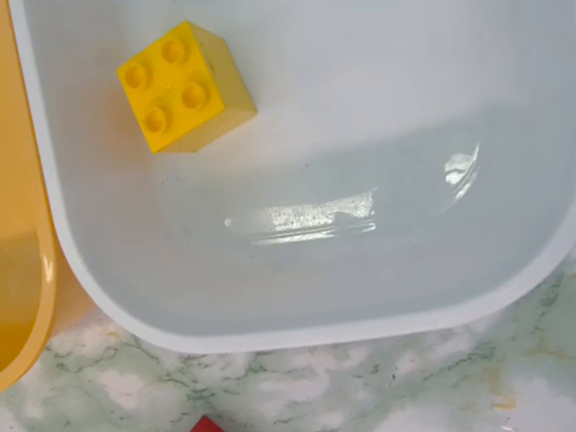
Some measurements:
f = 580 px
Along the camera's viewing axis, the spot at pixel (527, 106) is 0.209 meters out.
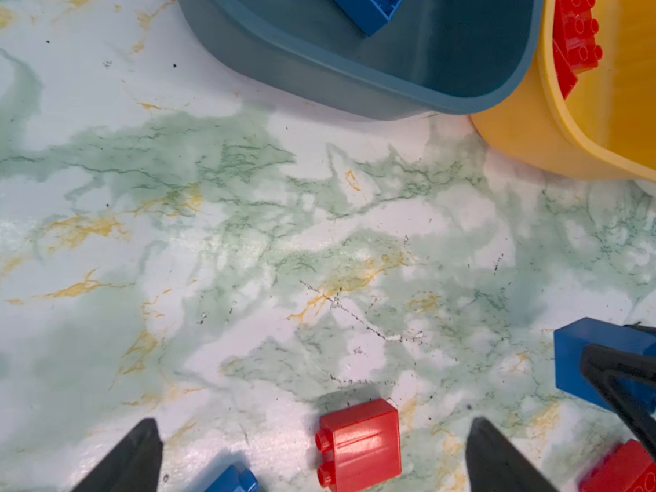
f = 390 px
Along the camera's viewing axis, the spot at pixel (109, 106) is 0.158 meters out.
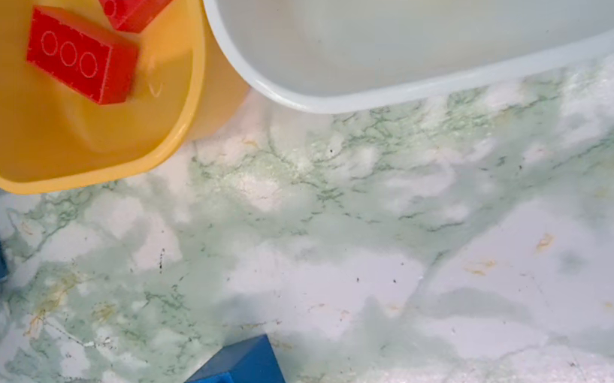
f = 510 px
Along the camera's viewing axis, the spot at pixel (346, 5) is 0.224 meters out.
